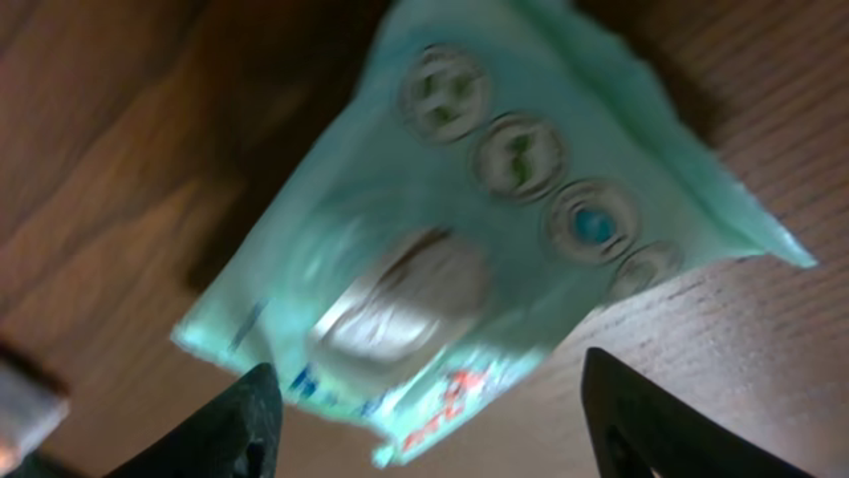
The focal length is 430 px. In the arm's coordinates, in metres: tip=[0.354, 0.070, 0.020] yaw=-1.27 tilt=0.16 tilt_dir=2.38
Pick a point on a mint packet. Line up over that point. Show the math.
Mint packet: pixel (508, 193)
Spot straight below the gripper: (419, 395)
Gap right in the picture ≈ 0.014 m
Gap up in the picture ≈ 0.049 m
Picture right, in the arm's axes = (cos(yaw), sin(yaw)) = (cos(-1.27), sin(-1.27)) = (0.296, -0.955)
Picture up, in the arm's axes = (-sin(yaw), cos(yaw)) = (0.955, 0.296)
Move = gap right × picture right + gap up × picture up = 0.014 × (0.296, -0.955) + 0.049 × (0.955, 0.296) = (0.051, 0.001) m
New position = tip + move = (0.354, 0.070) + (0.051, 0.001) = (0.405, 0.071) m
Distance to move = √(0.051² + 0.001²) = 0.051 m
Already lined up (within 0.02 m)? 0.051 ≥ 0.02, so no
